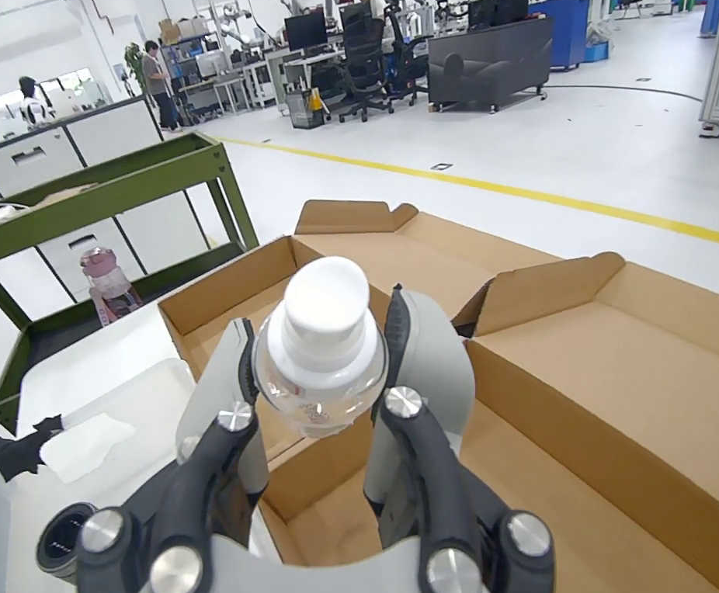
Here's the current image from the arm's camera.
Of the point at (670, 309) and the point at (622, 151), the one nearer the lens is the point at (670, 309).
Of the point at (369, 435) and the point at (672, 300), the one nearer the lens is the point at (369, 435).
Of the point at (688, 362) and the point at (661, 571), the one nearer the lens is the point at (661, 571).
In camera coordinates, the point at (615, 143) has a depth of 240.8 cm.
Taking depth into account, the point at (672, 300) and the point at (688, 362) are 9.2 cm apart.
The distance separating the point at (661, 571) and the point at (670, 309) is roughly 26.5 cm.
